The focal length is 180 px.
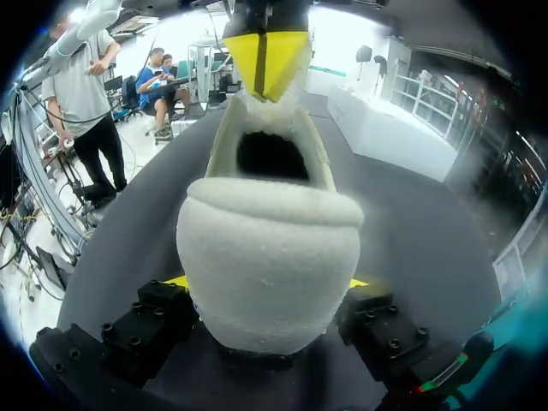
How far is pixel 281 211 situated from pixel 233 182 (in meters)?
0.02

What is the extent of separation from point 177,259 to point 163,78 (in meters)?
2.20

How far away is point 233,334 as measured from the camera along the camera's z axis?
0.07 m

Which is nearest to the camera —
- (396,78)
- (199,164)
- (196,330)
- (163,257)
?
(196,330)

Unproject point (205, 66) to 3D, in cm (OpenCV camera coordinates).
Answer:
(-73.6, -162.7, 153.8)

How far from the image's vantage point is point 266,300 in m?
0.06

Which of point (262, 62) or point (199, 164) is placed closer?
point (262, 62)

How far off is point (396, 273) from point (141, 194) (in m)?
0.32

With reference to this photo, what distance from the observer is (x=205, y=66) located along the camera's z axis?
5.092 ft

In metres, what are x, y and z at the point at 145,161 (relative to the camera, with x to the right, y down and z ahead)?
(-1.372, -0.506, 1.647)

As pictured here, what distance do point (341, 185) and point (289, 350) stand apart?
0.714 feet

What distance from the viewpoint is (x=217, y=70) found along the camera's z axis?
264.3 cm

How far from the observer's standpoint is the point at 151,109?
173.9 cm

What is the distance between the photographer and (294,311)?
57 millimetres

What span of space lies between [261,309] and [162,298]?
4.5cm

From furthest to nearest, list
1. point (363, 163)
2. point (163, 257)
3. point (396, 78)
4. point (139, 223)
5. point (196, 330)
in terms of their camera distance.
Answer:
point (396, 78) > point (363, 163) > point (139, 223) > point (163, 257) > point (196, 330)

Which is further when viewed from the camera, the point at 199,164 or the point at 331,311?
the point at 199,164

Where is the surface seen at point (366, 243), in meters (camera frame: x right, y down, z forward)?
(0.104, 0.040, 0.171)

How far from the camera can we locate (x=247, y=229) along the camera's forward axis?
0.05 metres

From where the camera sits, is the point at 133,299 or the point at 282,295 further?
the point at 133,299

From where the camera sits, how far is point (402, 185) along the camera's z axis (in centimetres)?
26.0

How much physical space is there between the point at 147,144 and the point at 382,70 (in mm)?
4952

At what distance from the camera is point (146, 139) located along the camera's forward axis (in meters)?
2.06
